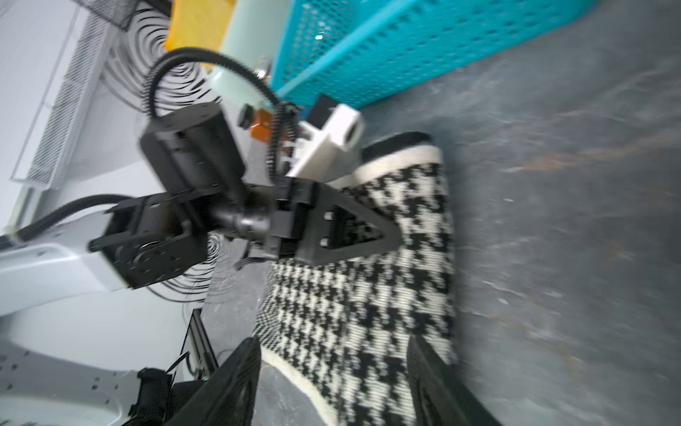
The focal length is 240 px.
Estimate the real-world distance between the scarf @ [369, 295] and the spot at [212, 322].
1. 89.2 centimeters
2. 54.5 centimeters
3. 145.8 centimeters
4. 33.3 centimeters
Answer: 2. 54.5 centimeters
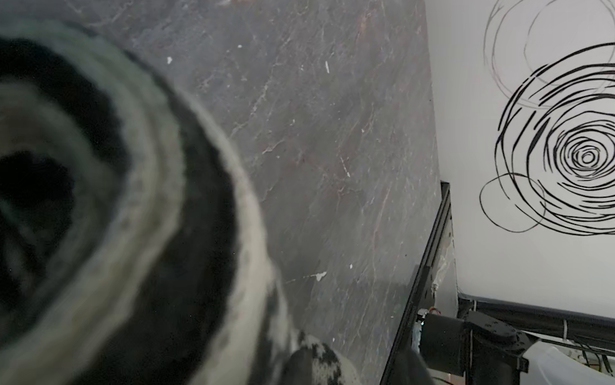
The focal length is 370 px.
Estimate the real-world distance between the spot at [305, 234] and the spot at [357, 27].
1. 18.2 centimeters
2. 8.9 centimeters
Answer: 1. 18.2 centimeters
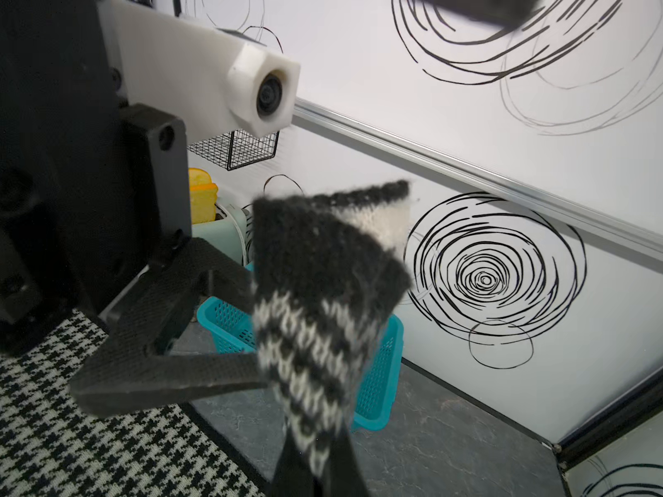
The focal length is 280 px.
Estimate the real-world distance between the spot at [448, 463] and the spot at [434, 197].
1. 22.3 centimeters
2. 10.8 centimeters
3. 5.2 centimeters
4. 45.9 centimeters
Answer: 4. 45.9 centimeters
